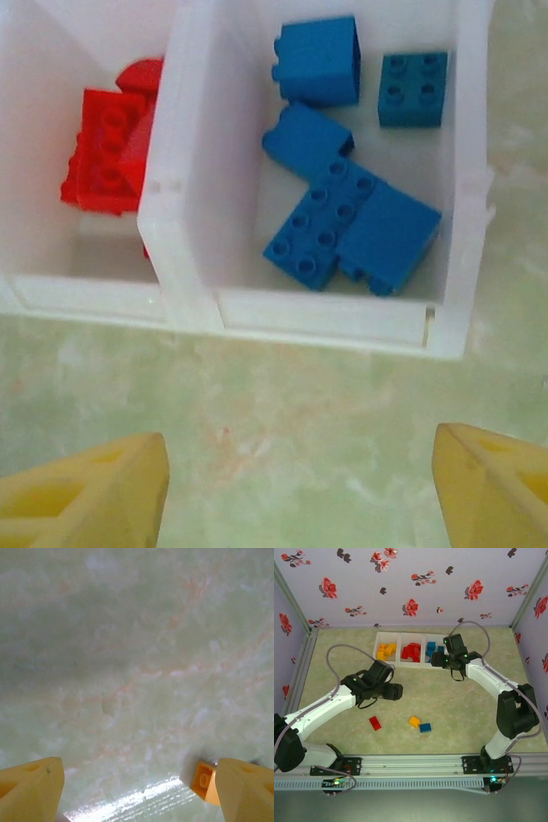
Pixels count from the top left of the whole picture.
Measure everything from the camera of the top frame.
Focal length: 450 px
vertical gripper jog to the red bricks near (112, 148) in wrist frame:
Up 1.3 inches.
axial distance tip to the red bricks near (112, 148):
6.8 inches.
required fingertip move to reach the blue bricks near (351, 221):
Right 1.0 inches, up 0.2 inches, forward 5.2 inches.
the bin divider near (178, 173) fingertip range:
4.9 inches.
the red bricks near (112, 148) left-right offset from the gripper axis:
Left 3.8 inches.
